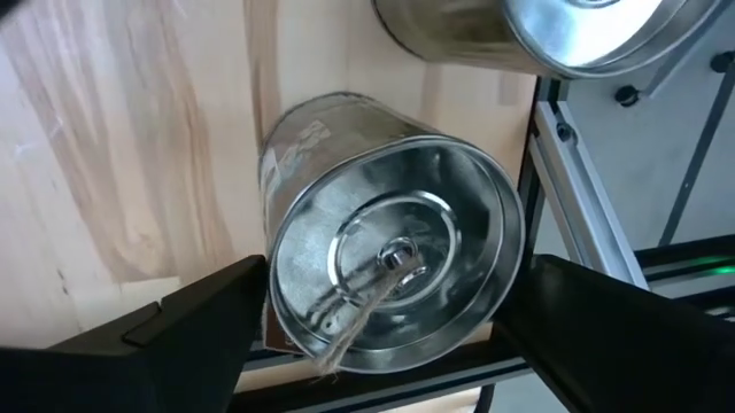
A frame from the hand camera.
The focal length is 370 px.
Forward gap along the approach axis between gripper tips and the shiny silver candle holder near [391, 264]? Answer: Approximately 1.2 cm.
